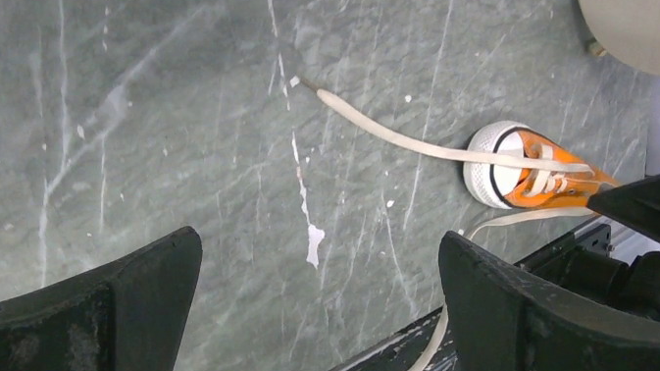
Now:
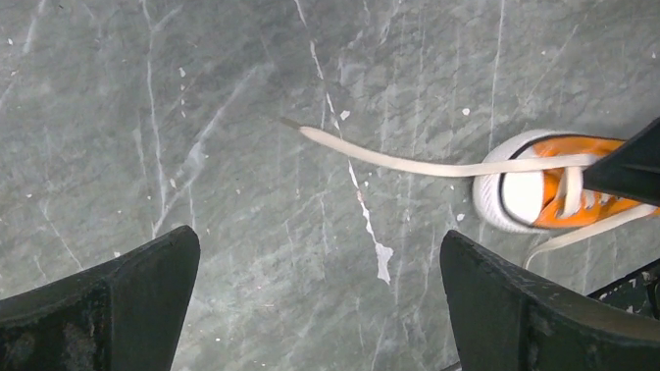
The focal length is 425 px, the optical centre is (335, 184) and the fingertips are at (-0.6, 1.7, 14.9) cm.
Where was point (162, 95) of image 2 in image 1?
[77, 15]
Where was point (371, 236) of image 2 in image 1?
[305, 216]
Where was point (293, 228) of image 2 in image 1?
[224, 201]
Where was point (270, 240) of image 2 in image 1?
[196, 214]
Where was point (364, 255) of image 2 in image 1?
[296, 236]
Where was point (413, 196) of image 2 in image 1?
[350, 178]
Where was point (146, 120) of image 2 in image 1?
[51, 43]
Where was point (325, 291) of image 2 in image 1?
[251, 273]
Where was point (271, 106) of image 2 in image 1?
[215, 56]
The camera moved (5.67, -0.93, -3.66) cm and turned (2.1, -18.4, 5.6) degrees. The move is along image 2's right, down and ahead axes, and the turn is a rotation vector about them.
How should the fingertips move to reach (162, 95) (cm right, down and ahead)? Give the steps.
In image 1: (77, 15)
Lens distortion: small
Corrected for the turn = (77, 15) rotated by (-2.1, 18.4, -5.6) degrees = (228, 69)
Parallax in x = 228 - 162 = 66 px
Pixels from centre = 228 - 335 = -107 px
Depth = (focal length × move right - pixels from centre × move ahead) / parallax = (425 × 5.67 - (-107) × (-3.66)) / 66 = (2409.75 - 391.62) / 66 = 2018.13 / 66 = 30.6 cm
Right of the camera = (x - centre x) × depth / focal length = (162 - 335) × 30.6 / 425 = -12.5 cm
Down from the camera = (y - centre y) × depth / focal length = (95 - 184) × 30.6 / 425 = -6.4 cm
From the fingertips = (right, down, depth) - fingertips = (-12.5, -6.4, 30.6) - (-0.6, 1.7, 14.9) = (-11.9, -8.1, 15.7) cm
Would closing now pinch that exact spot? no
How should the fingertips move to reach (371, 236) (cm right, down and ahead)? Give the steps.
In image 1: (305, 216)
Lens distortion: small
Corrected for the turn = (305, 216) rotated by (-2.1, 18.4, -5.6) degrees = (448, 229)
Parallax in x = 448 - 371 = 77 px
Pixels from centre = 448 - 335 = 113 px
Depth = (focal length × move right - pixels from centre × move ahead) / parallax = (425 × 5.67 - 113 × (-3.66)) / 77 = (2409.75 - (-413.58)) / 77 = 2823.33 / 77 = 36.7 cm
Right of the camera = (x - centre x) × depth / focal length = (371 - 335) × 36.7 / 425 = 3.1 cm
Down from the camera = (y - centre y) × depth / focal length = (236 - 184) × 36.7 / 425 = 4.5 cm
From the fingertips = (right, down, depth) - fingertips = (3.1, 4.5, 36.7) - (-0.6, 1.7, 14.9) = (3.7, 2.8, 21.8) cm
Would closing now pinch that exact spot? no
